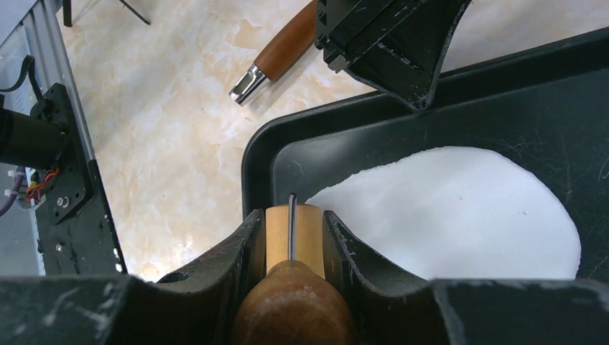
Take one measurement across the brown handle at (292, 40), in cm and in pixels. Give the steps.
True size ≈ 2.6 cm
Edge pixels: (281, 29), (304, 51)
Size in the image = √((304 - 281)² + (51 - 29)²) = 32 px
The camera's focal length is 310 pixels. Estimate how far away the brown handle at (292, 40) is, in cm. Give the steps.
Depth = focal length × true size / size in the image = 310 × 2.6 / 32 = 25.2 cm
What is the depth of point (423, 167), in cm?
21.3
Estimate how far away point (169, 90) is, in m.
0.348
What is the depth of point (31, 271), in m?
0.385
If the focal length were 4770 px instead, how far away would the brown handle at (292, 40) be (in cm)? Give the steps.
Depth = focal length × true size / size in the image = 4770 × 2.6 / 32 = 387.6 cm
